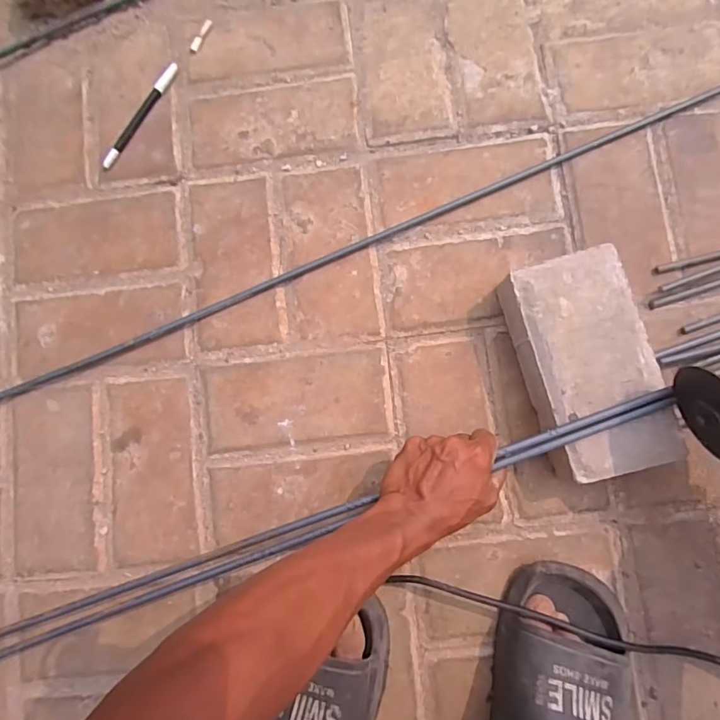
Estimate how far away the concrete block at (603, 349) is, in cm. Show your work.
Opposite edges: (555, 258), (624, 475)
Physical span ≈ 22.1 cm
Span in pixels = √((624 − 555)² + (475 − 258)²) = 228 px
Focal length ≈ 480 px
Depth = focal length × physical span / span in pixels = 480 × 22.1 / 228 = 46.5 cm
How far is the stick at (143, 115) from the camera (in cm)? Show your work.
Opposite edges: (176, 64), (102, 169)
Physical span ≈ 15.0 cm
Span in pixels = √((176 − 102)² + (169 − 64)²) = 128 px
Depth = focal length × physical span / span in pixels = 480 × 15.0 / 128 = 56.2 cm
